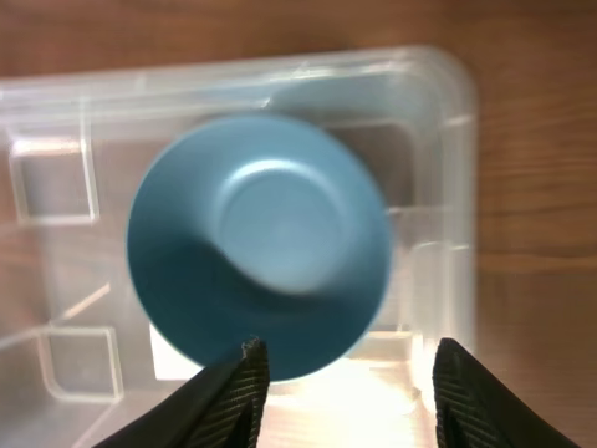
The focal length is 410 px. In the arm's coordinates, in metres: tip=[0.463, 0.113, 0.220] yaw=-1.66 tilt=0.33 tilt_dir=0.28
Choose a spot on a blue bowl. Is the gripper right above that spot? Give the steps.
Blue bowl: pixel (259, 235)
Where the gripper would land: (379, 245)
Gap right in the image ≈ -0.096 m
Gap up in the image ≈ -0.003 m
Image right, in the arm's axes = (cos(yaw), sin(yaw)) = (cos(-1.66), sin(-1.66)) = (-0.089, -0.996)
Image up, in the arm's axes = (-sin(yaw), cos(yaw)) = (0.996, -0.089)
Move = gap right × image right + gap up × image up = -0.096 × (-0.089, -0.996) + (-0.003) × (0.996, -0.089) = (0.006, 0.096) m
Target = tip + move = (0.463, 0.113) + (0.006, 0.096) = (0.469, 0.209) m
Distance to move = √(0.006² + 0.096²) = 0.096 m
Lined up (within 0.02 m)? 0.096 ≥ 0.02, so no
